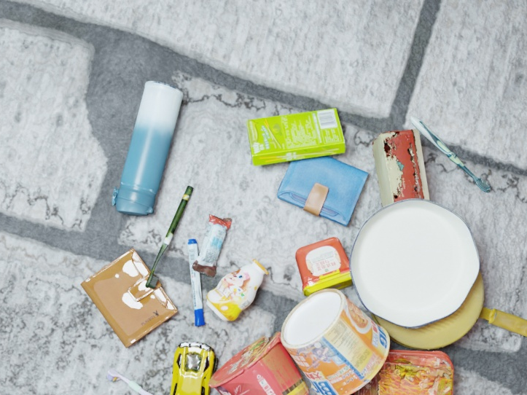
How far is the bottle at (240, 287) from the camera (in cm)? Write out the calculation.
Opposite edges: (262, 265), (215, 313)
Physical span across the view ≈ 11.1 cm
Span in the image = sqrt((262 - 215)^2 + (313 - 265)^2) = 67 px
Focal length ≈ 670 px
Depth = focal length * physical span / span in the image = 670 * 11.1 / 67 = 111.0 cm
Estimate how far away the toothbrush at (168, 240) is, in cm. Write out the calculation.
Opposite edges: (189, 186), (148, 287)
Physical span across the view ≈ 18.1 cm
Span in the image = sqrt((189 - 148)^2 + (287 - 186)^2) = 109 px
Depth = focal length * physical span / span in the image = 670 * 18.1 / 109 = 111.3 cm
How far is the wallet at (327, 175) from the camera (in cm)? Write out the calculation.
Opposite edges: (286, 170), (358, 199)
Physical span across the view ≈ 13.1 cm
Span in the image = sqrt((358 - 286)^2 + (199 - 170)^2) = 78 px
Depth = focal length * physical span / span in the image = 670 * 13.1 / 78 = 112.5 cm
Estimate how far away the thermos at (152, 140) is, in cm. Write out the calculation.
Opposite edges: (165, 84), (130, 214)
Physical span across the view ≈ 22.2 cm
Span in the image = sqrt((165 - 130)^2 + (214 - 84)^2) = 135 px
Depth = focal length * physical span / span in the image = 670 * 22.2 / 135 = 110.2 cm
